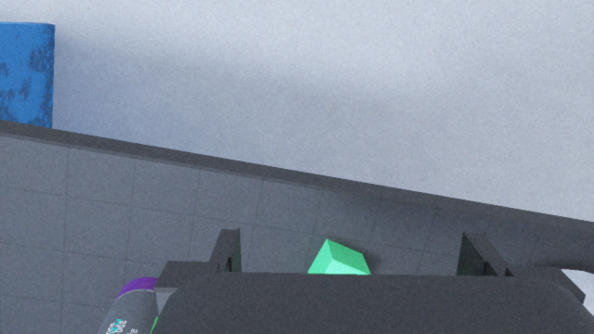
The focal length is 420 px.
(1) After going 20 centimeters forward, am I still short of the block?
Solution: no
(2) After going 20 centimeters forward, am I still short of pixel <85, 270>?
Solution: no
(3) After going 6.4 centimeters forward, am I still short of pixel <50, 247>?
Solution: yes
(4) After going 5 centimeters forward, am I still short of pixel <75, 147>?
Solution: yes
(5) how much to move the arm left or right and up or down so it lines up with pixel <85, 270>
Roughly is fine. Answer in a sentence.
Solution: Move 17 centimeters left and 8 centimeters down to align with pixel <85, 270>.
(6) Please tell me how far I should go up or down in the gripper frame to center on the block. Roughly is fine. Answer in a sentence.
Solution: Moving 6 centimeters down aligns it.
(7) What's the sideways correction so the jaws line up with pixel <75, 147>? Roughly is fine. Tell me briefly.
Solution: 16 centimeters left, more or less.
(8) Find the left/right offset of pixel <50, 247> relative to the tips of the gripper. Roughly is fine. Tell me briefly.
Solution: Around 19 centimeters left.
